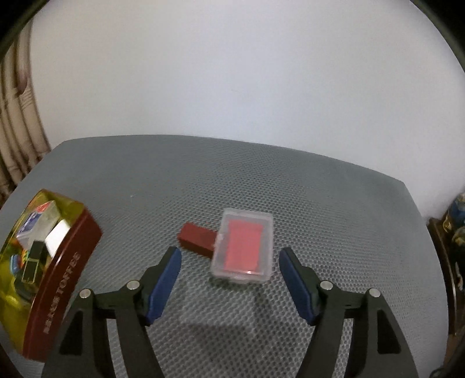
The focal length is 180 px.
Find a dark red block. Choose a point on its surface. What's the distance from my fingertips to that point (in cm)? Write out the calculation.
Where the fingertips would meet: pixel (229, 248), depth ≈ 12.9 cm
Dark red block: pixel (196, 238), depth ≈ 17.2 cm
Ahead = object depth - fingertip depth = 17.2 - 12.9 = 4.3 cm
Right of the fingertips ≈ -3.2 cm
Down from the fingertips ≈ 0.2 cm
Distance = √(ahead² + right² + down²) = √(4.3² + (-3.2)² + 0.2²) = 5.4 cm
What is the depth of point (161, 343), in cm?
11.4
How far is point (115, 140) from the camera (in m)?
0.352
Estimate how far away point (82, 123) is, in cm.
35.8
